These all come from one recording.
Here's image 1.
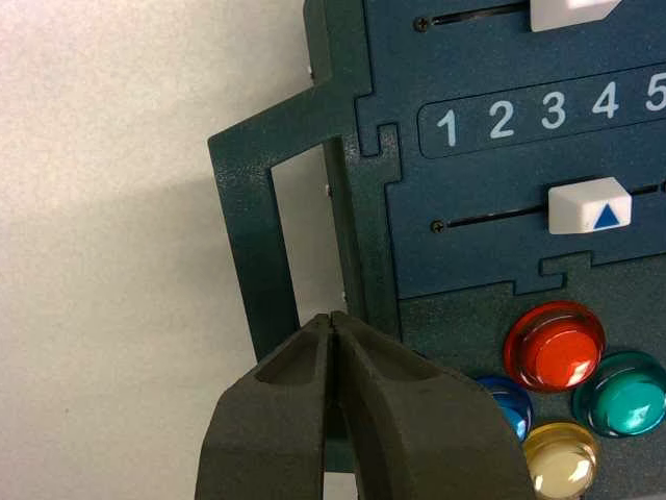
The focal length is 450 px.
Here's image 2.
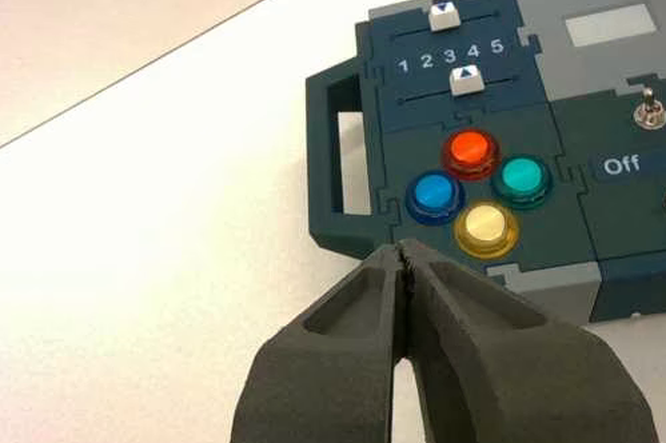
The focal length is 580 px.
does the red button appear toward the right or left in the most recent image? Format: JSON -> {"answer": "right"}
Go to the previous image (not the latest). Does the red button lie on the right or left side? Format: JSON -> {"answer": "right"}
